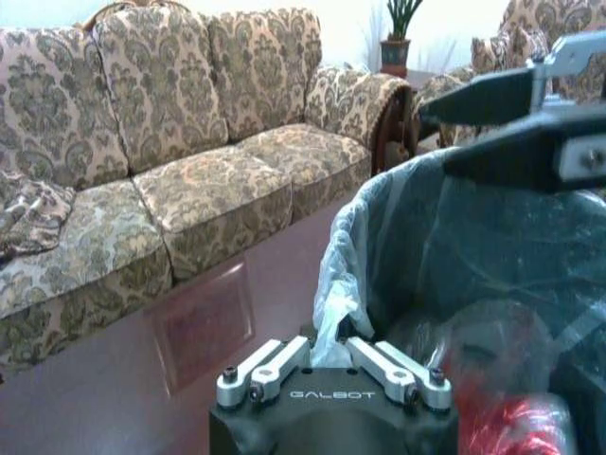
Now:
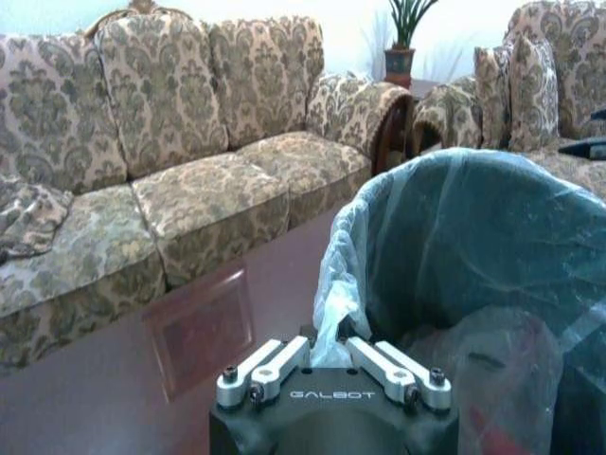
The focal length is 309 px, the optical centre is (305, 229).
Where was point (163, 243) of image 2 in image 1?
[170, 236]
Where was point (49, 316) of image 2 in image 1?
[60, 311]
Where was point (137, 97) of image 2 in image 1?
[137, 91]
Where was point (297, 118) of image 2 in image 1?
[296, 110]
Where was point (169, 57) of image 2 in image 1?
[169, 50]
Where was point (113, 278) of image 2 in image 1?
[121, 272]
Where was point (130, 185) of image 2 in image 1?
[131, 180]
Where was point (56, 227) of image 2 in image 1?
[61, 224]
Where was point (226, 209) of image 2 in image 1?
[231, 201]
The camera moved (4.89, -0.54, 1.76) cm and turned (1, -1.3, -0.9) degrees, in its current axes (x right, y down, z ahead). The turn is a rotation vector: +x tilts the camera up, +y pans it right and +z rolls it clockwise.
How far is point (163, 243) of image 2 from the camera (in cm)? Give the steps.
Same point in image 1: (170, 236)
Lens distortion: small
Without the rotation = (170, 236) rotated by (-1, 1.3, 0.9) degrees = (178, 239)
Shift in x = 178 - 163 = 15 px
Pixels from centre = 178 - 305 = -127 px
Depth = (focal length * move right - pixels from centre * move ahead) / shift = (309 * 4.89 - (-127) * 1.76) / 15 = (1511.01 - (-223.52)) / 15 = 1734.53 / 15 = 115.6 cm
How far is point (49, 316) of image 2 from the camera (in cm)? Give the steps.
Same point in image 1: (60, 311)
Lens distortion: small, but non-square pixels can throw off triangulation
Depth ≈ 97.9 cm
